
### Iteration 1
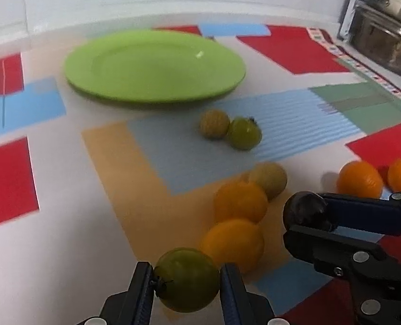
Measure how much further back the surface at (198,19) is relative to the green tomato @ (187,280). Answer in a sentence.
Along the optical axis, the surface at (198,19) is offset behind the green tomato @ (187,280) by 37.0 centimetres.
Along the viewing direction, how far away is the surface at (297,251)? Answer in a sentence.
Measured from the camera, the surface at (297,251) is 14.0 centimetres away.
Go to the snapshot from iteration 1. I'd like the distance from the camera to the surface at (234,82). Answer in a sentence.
The estimated depth of the surface at (234,82) from the camera is 31.2 centimetres.

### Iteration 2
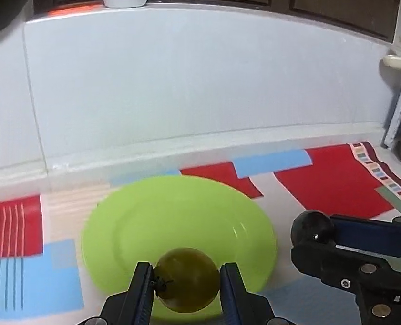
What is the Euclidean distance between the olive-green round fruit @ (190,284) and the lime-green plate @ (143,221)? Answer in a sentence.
The direct distance between the olive-green round fruit @ (190,284) and the lime-green plate @ (143,221) works out to 25.2 centimetres.
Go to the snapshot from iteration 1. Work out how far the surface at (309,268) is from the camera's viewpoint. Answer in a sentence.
The z-distance from the camera to the surface at (309,268) is 17.3 centimetres.
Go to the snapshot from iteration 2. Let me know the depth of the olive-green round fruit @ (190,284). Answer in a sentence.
The depth of the olive-green round fruit @ (190,284) is 10.2 centimetres.
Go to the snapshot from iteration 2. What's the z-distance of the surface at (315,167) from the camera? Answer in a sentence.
The surface at (315,167) has a depth from the camera of 49.0 centimetres.
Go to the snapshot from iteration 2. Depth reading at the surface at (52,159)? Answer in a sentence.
The range from the camera to the surface at (52,159) is 36.2 centimetres.
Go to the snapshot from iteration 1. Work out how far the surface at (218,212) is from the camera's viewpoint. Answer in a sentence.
The surface at (218,212) has a depth from the camera of 17.9 centimetres.
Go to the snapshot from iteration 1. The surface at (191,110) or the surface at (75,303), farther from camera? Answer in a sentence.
Looking at the surface at (191,110) and the surface at (75,303), the one further back is the surface at (191,110).
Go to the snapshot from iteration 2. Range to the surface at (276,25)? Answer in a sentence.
From where the picture was taken, the surface at (276,25) is about 38.8 centimetres away.
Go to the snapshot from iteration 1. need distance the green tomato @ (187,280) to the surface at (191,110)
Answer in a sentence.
Taking depth into account, the green tomato @ (187,280) and the surface at (191,110) are 21.1 centimetres apart.
